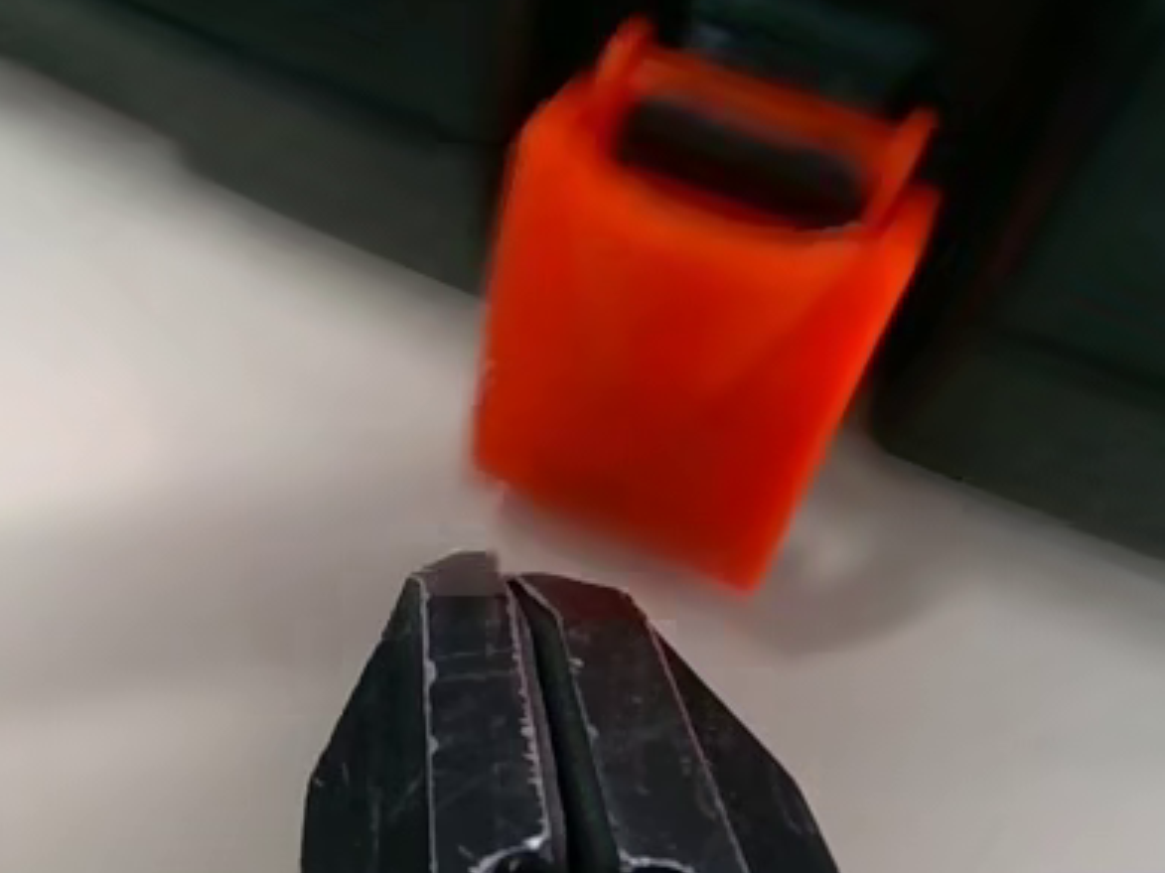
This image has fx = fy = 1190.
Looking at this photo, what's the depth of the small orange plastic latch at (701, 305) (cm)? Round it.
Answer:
8 cm
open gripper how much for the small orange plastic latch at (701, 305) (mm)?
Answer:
28 mm
